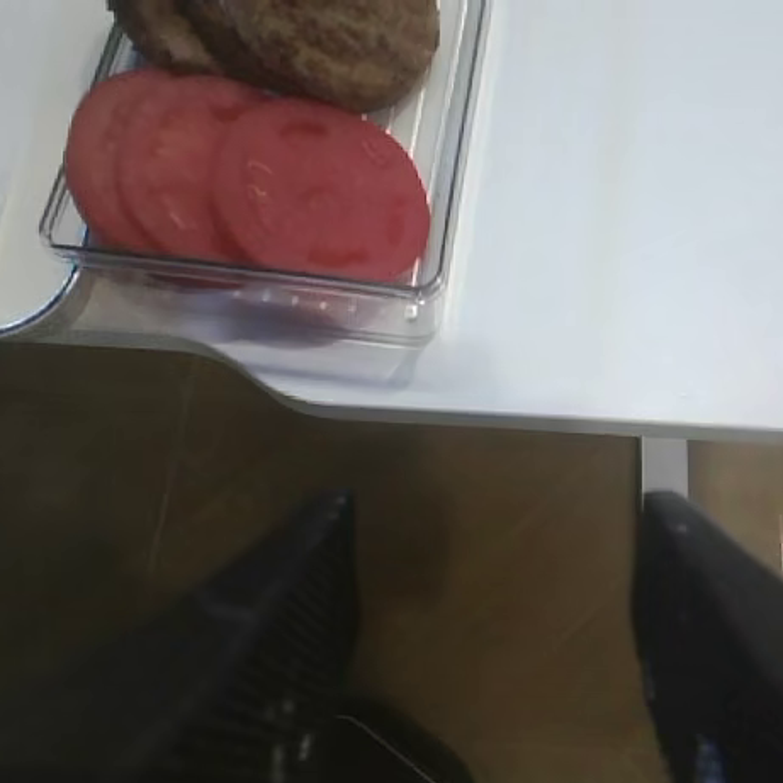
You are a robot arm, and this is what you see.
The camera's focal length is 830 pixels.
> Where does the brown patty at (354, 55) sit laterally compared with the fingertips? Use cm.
About 5.4 cm to the left.
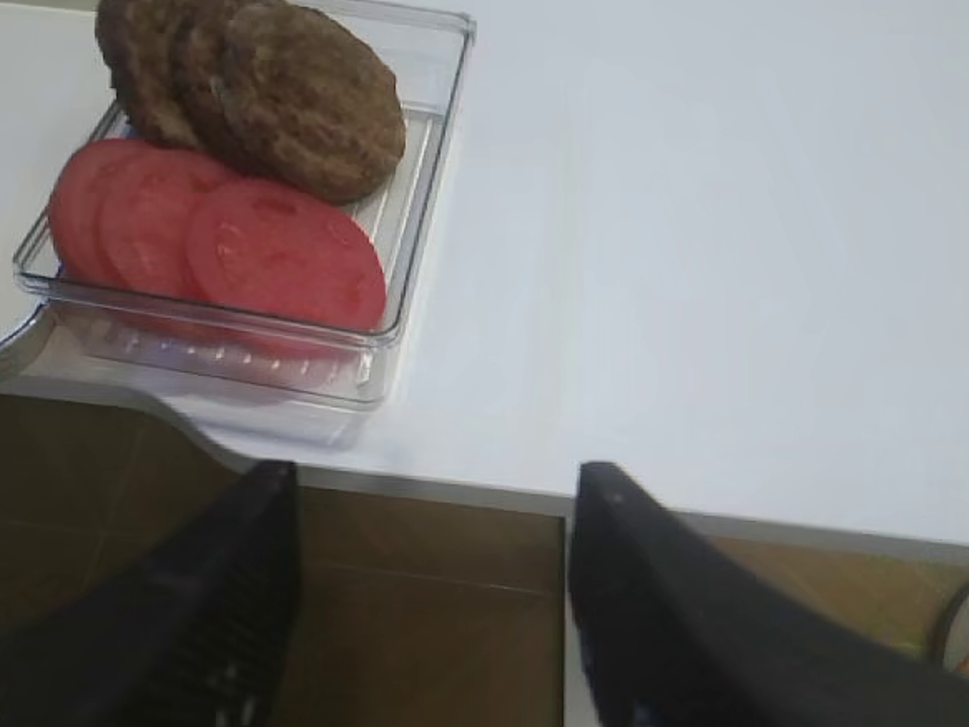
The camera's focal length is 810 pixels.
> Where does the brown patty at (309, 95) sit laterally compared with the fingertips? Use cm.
About 5.4 cm to the left.
